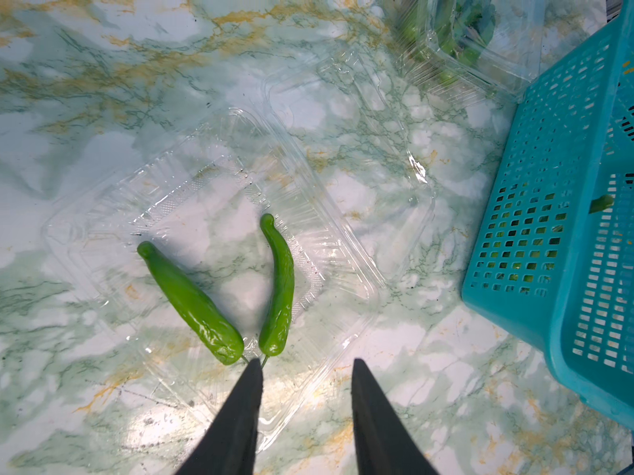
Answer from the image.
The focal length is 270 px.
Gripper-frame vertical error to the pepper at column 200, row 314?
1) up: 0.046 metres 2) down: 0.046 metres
2) down: 0.046 metres
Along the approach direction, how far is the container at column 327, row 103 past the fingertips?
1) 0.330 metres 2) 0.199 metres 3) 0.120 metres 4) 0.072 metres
2) 0.199 metres
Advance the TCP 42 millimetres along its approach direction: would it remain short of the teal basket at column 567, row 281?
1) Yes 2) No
1) Yes
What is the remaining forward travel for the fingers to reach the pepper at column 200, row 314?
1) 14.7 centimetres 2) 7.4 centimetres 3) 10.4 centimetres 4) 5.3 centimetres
2) 7.4 centimetres
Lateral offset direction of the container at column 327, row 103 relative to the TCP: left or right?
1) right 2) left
1) right
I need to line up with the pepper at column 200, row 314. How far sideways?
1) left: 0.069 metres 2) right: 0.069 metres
1) left: 0.069 metres
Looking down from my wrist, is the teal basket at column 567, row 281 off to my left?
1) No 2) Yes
1) No
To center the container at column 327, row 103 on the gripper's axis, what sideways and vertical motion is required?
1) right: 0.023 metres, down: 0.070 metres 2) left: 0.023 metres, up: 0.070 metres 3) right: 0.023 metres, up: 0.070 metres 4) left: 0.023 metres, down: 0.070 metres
3) right: 0.023 metres, up: 0.070 metres
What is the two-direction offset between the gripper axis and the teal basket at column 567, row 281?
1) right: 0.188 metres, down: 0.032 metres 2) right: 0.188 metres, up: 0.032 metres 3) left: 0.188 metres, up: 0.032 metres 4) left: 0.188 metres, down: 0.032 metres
1) right: 0.188 metres, down: 0.032 metres
